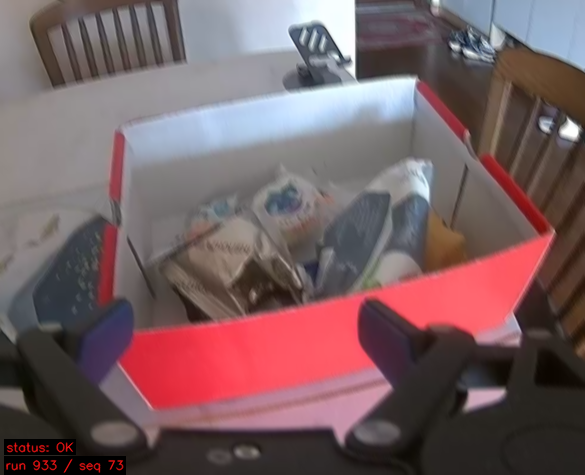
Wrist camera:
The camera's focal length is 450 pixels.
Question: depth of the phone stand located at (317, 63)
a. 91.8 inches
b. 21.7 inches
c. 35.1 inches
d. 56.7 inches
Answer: b

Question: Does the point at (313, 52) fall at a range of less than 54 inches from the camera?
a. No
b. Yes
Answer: b

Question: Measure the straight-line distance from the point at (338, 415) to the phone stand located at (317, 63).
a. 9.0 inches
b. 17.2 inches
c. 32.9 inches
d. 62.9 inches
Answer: b

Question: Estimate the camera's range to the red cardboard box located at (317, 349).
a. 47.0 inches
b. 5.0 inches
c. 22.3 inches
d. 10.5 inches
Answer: d

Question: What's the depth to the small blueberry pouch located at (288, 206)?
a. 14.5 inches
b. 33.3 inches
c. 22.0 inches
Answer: a

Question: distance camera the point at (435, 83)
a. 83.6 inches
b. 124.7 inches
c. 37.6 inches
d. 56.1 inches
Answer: a

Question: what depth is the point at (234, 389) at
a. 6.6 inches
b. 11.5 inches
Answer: b

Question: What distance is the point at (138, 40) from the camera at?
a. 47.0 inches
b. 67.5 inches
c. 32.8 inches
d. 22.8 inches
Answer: a

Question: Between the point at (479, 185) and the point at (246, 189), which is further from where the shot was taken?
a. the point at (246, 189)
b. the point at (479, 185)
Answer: a

